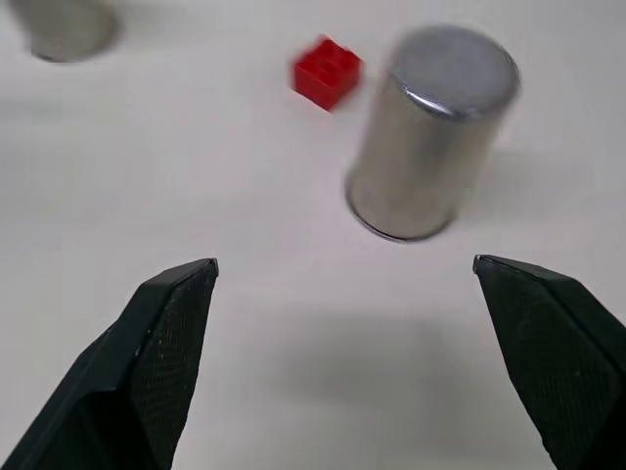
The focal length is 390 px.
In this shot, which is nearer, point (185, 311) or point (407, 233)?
point (185, 311)

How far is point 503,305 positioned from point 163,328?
0.074 m

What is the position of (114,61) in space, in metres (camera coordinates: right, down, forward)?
(-0.125, -0.113, 0.248)

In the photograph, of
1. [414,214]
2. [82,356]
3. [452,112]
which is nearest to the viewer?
[82,356]

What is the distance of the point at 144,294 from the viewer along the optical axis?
2.86 inches

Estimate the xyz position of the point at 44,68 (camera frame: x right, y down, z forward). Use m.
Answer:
(-0.169, -0.107, 0.245)

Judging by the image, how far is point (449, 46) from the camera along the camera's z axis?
0.466ft

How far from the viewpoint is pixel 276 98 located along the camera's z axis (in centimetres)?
23.8

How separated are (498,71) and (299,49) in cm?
15.3

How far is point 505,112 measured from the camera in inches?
5.45

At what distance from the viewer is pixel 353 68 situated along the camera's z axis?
0.223m

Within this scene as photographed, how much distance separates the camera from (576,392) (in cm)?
6.5

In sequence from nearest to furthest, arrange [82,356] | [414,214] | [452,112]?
[82,356], [452,112], [414,214]

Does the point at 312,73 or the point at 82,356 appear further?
the point at 312,73

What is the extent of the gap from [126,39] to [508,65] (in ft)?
0.775

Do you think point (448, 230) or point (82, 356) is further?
point (448, 230)

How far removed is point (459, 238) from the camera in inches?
7.56

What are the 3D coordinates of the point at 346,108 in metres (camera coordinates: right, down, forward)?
(0.024, -0.077, 0.235)

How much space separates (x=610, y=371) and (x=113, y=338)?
0.078 meters

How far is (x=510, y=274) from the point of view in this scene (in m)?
0.085

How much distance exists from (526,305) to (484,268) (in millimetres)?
20

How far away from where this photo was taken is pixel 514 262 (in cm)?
9.2
